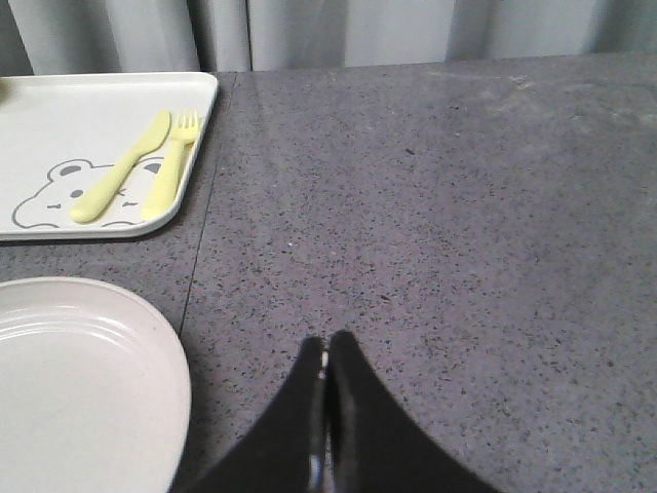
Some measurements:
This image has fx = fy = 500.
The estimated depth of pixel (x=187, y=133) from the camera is 0.46 m.
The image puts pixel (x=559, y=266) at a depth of 0.33 m.
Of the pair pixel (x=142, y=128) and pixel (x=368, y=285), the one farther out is pixel (x=142, y=128).
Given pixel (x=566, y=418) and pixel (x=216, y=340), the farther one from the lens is pixel (x=216, y=340).
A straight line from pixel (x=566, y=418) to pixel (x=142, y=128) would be 0.42 m long.
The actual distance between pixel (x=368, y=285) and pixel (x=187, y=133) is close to 0.24 m.
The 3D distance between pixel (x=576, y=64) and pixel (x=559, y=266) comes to 0.35 m.
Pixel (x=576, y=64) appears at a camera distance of 0.58 m.
